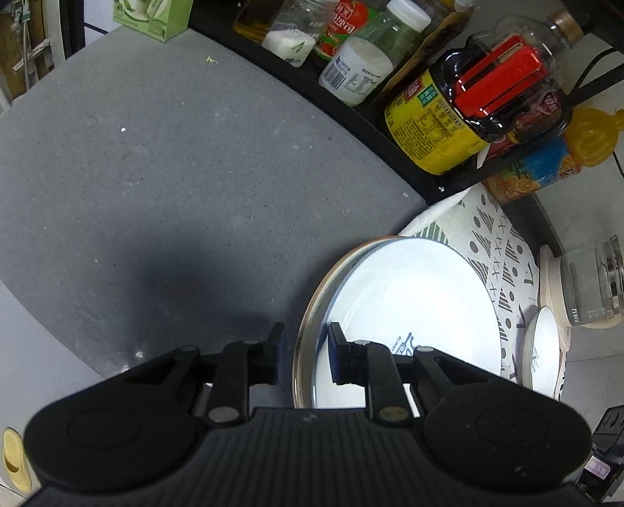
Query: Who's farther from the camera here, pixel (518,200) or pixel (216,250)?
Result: pixel (518,200)
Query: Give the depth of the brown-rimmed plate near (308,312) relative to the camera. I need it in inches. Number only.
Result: 6.5
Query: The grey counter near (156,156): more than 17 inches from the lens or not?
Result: Nope.
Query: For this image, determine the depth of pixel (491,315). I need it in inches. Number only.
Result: 8.7
